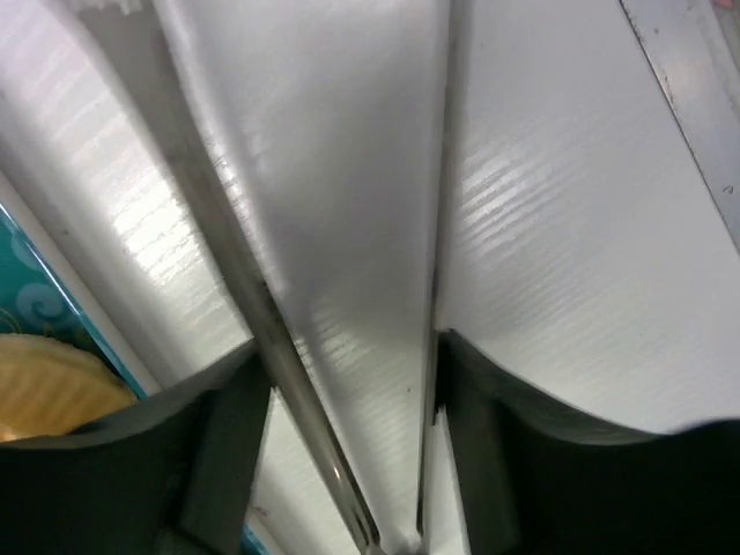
Tell me how far into the scene the spot at (587,113) sits, measured from the camera. (Unit: millimeters)
about 123 millimeters
What distance separates the spot at (0,252) from the camera (millimeters)?
about 132 millimeters
Tell me the distance from the viewpoint to the spot at (474,58). (Unit: millimeters)
about 117 millimeters
Roughly how much farther back than the spot at (496,396) is the spot at (430,121) (millimeters)?
about 33 millimeters
Distance of the spot at (352,182) from the lens (millimeters)?
about 129 millimeters
Tell me the distance from the viewpoint to the spot at (133,535). (Unit: millimeters)
about 65 millimeters
Next, the distance between the spot at (430,121) and the spot at (474,58). (Unit: millimeters)
about 19 millimeters
I need the actual distance from the spot at (0,252) to the spot at (352,182), not the on-screen one. (Unit: millimeters)
about 105 millimeters
